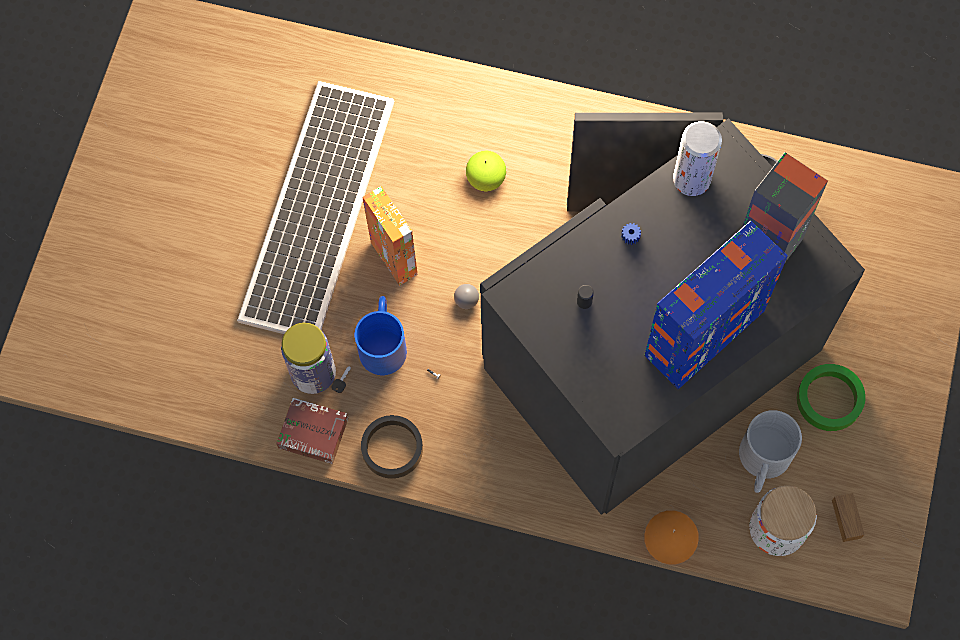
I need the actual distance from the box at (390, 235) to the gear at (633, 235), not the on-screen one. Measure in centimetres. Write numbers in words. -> Thirty-nine centimetres
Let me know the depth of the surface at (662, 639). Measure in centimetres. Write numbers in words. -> Three hundred twenty-seven centimetres
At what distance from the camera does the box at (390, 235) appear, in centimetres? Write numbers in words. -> Two hundred fifty-three centimetres
